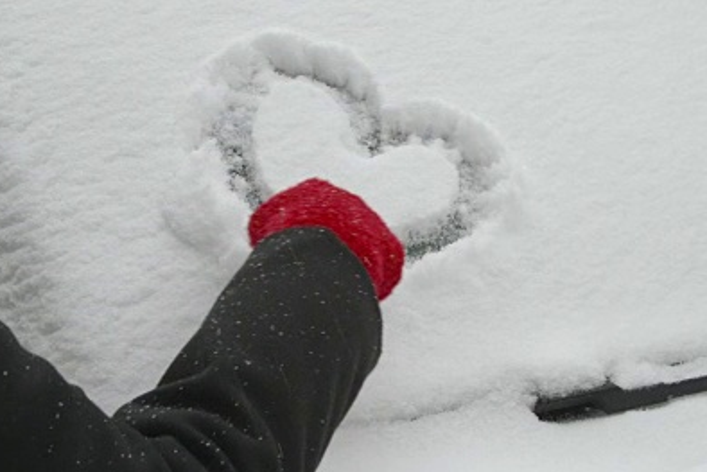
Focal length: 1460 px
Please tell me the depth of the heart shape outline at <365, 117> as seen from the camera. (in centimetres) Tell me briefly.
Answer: The heart shape outline at <365, 117> appears at a camera distance of 120.2cm.
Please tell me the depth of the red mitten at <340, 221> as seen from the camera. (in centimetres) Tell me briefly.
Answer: The red mitten at <340, 221> appears at a camera distance of 104.8cm.
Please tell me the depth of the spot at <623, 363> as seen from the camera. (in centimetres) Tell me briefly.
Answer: The spot at <623, 363> appears at a camera distance of 116.1cm.
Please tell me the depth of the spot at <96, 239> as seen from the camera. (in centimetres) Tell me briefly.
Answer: The spot at <96, 239> appears at a camera distance of 111.0cm.
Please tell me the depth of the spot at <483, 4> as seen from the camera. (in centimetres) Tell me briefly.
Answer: The spot at <483, 4> appears at a camera distance of 126.2cm.
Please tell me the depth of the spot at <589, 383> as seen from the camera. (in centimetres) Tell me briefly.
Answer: The spot at <589, 383> appears at a camera distance of 115.1cm.
